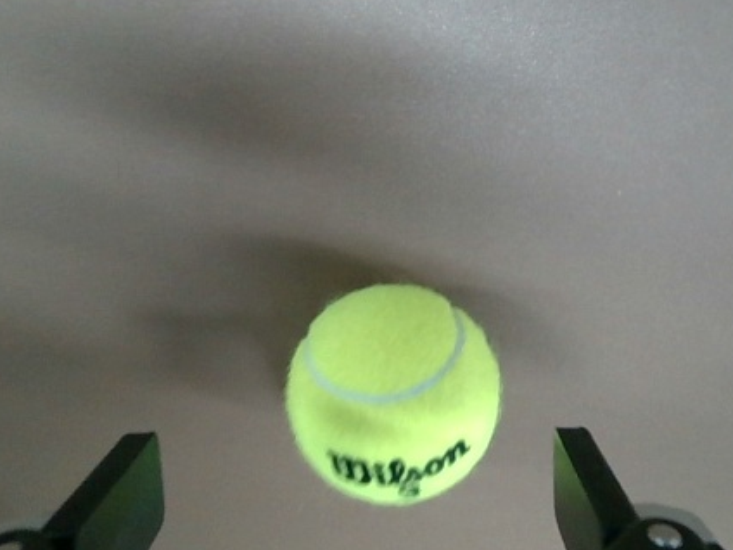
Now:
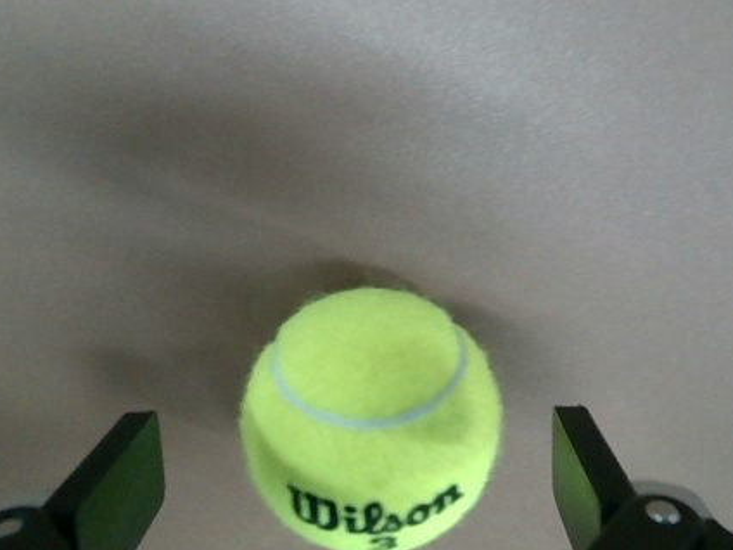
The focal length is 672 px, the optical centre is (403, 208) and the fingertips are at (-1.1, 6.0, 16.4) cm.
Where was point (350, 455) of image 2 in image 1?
[373, 425]
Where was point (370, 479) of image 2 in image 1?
[392, 442]
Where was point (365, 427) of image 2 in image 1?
[383, 402]
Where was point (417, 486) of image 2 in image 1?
[430, 445]
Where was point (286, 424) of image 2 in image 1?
[321, 404]
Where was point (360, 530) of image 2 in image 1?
[388, 482]
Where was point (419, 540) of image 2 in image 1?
[438, 488]
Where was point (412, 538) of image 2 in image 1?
[432, 486]
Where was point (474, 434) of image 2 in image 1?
[475, 399]
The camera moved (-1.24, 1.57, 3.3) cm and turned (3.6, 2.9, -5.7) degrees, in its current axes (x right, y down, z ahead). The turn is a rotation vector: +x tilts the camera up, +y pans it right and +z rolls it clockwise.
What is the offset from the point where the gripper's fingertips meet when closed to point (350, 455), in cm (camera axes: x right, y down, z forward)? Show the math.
Match in image 1: (373, 425)
Lens distortion: small
Without the rotation = (373, 425) rotated by (-3.6, -2.9, 5.7) degrees = (314, 468)
Disparity in x = 314 - 350 = -36 px
Pixels from centre = 314 - 403 = -89 px
Depth = (focal length · move right - pixels from centre · move ahead) / disparity = (672 · (-1.24) - (-89) · 3.3) / (-36) = (-833.28 - (-293.7)) / (-36) = -539.58 / (-36) = 15.0 cm
Right of the camera = (x - centre x) · depth / focal length = (350 - 403) · 15.0 / 672 = -1.2 cm
Down from the camera = (y - centre y) · depth / focal length = (455 - 208) · 15.0 / 672 = 5.5 cm
Offset = (right, down, depth) - fingertips = (-1.2, 5.5, 15.0) - (-1.1, 6.0, 16.4) = (-0.1, -0.5, -1.4) cm
Between the fingers? yes
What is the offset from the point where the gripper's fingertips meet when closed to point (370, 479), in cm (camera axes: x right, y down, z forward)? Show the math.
Match in image 1: (392, 442)
Lens distortion: small
Without the rotation = (392, 442) rotated by (-3.6, -2.9, 5.7) degrees = (331, 487)
Disparity in x = 331 - 370 = -39 px
Pixels from centre = 331 - 403 = -72 px
Depth = (focal length · move right - pixels from centre · move ahead) / disparity = (672 · (-1.24) - (-72) · 3.3) / (-39) = (-833.28 - (-237.6)) / (-39) = -595.68 / (-39) = 15.3 cm
Right of the camera = (x - centre x) · depth / focal length = (370 - 403) · 15.3 / 672 = -0.8 cm
Down from the camera = (y - centre y) · depth / focal length = (479 - 208) · 15.3 / 672 = 6.2 cm
Offset = (right, down, depth) - fingertips = (-0.8, 6.2, 15.3) - (-1.1, 6.0, 16.4) = (0.3, 0.2, -1.1) cm
Between the fingers? yes
